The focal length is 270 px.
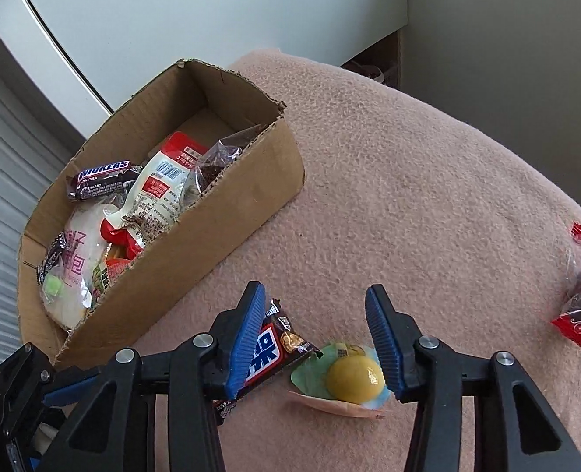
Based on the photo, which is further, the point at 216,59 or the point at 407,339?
the point at 216,59

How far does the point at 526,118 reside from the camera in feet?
1.240

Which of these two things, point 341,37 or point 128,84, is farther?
point 341,37

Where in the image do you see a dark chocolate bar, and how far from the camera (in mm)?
(263,350), 121 mm

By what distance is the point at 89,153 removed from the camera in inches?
7.53

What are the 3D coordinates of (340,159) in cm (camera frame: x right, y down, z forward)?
(3.4, -5.2, 17.5)

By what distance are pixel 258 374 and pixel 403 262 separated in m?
0.095

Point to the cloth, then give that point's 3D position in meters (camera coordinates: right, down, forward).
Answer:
[420,163], at (0.084, -0.046, 0.155)

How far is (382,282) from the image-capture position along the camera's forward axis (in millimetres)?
136

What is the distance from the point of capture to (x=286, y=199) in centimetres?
16.6

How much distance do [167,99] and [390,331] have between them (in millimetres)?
252

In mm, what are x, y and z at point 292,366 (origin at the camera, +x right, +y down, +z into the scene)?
(0, 69, 131)

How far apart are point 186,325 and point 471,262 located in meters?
0.173

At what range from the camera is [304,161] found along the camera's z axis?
0.181m

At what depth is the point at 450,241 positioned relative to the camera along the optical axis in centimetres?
13.3

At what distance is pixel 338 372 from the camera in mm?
114

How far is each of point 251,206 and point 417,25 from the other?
62.4 cm

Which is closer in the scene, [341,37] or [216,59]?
[216,59]

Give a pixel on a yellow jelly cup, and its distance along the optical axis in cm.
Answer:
[356,379], 10.8 cm

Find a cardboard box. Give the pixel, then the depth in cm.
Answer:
[223, 216], 13.3 cm

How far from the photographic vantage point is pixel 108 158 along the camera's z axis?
0.208 meters
